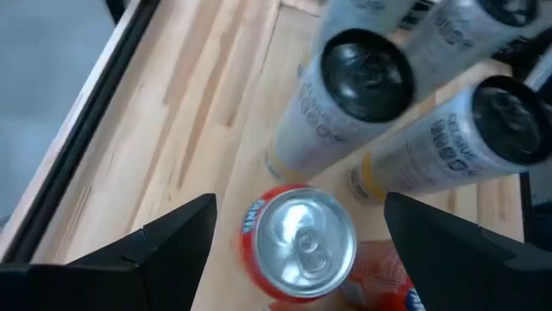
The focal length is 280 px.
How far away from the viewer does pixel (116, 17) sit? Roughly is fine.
0.50 metres
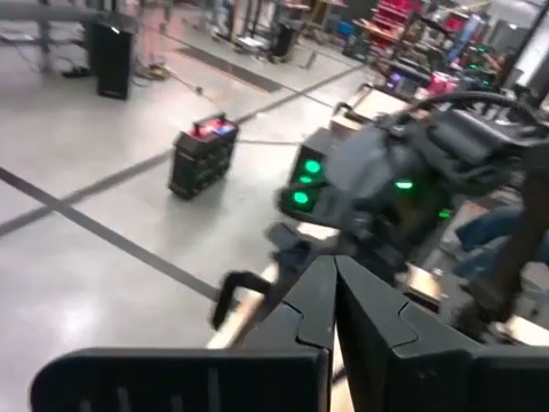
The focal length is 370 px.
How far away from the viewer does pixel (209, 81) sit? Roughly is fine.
4.25 metres
